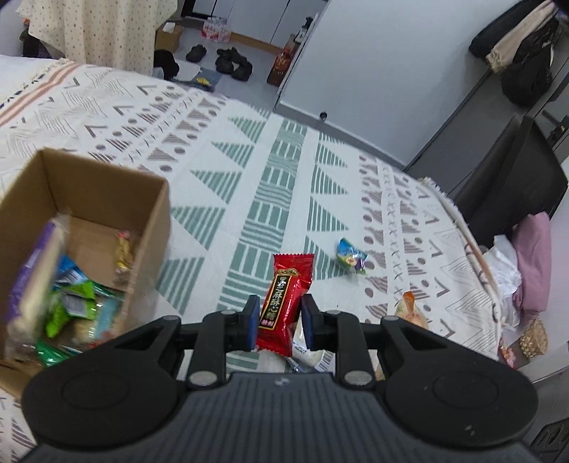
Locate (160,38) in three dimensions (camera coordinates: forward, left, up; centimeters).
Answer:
(131.8, 83.7, 138.4)

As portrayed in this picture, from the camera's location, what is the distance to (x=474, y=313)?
36.5cm

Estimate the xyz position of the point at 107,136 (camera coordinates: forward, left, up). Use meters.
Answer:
(0.339, 0.281, 0.163)

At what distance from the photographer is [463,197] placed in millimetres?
573

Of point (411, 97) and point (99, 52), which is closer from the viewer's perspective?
point (99, 52)

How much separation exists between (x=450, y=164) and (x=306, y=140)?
110.5 cm

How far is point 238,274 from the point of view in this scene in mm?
292

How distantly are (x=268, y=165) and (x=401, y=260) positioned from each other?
271 millimetres

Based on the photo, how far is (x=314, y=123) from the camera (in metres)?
1.42

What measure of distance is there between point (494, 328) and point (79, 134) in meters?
0.81

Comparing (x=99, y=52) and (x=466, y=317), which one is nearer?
(x=466, y=317)

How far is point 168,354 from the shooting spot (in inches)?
2.98

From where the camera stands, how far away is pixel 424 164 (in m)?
1.40

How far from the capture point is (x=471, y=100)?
105.5 cm

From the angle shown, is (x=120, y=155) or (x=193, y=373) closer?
(x=193, y=373)

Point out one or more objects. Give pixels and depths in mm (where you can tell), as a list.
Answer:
- white packet [308, 354]
- open brown cardboard box [89, 221]: 242 mm
- orange-topped packet [410, 310]

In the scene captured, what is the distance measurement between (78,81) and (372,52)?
1.29 meters

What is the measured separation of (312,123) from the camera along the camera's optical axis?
55.70 inches
